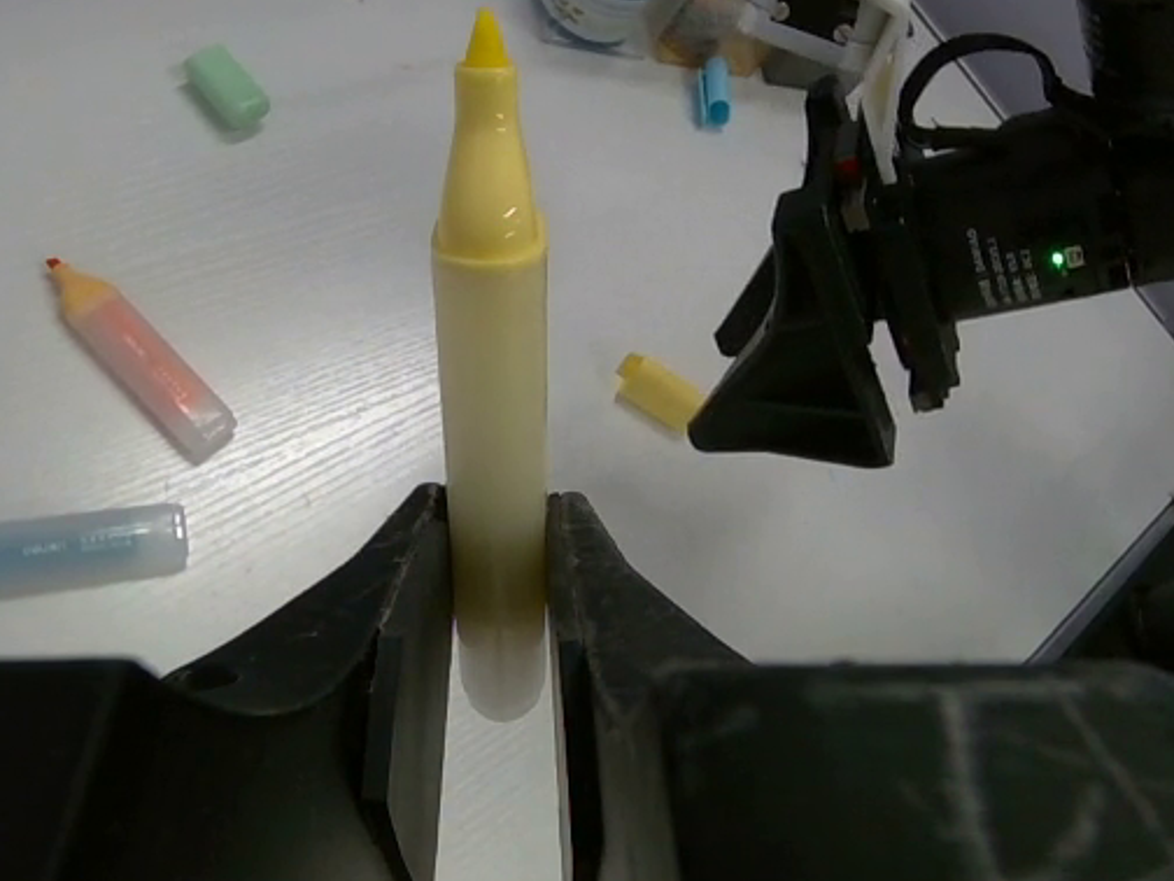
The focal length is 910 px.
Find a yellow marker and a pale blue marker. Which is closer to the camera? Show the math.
Yellow marker: at (492, 229), depth ≈ 10.4 cm
Pale blue marker: at (129, 544), depth ≈ 33.3 cm
Compare the depths: 10.4 < 33.3
Closer to the camera: yellow marker
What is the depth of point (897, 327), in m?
0.291
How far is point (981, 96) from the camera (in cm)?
71.0
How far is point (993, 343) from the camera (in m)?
0.587
